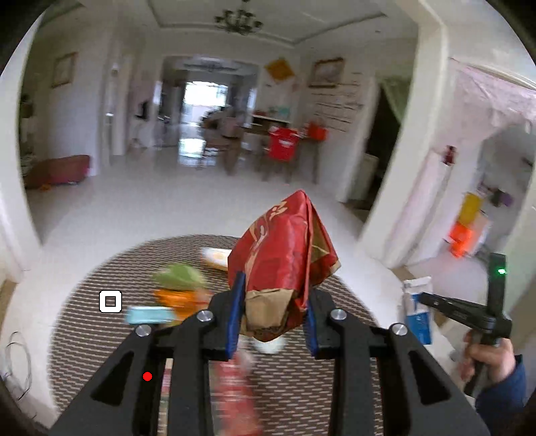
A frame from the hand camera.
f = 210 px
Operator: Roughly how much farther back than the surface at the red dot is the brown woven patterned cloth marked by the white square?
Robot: 0.19 m
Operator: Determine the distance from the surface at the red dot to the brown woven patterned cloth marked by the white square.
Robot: 0.29 m
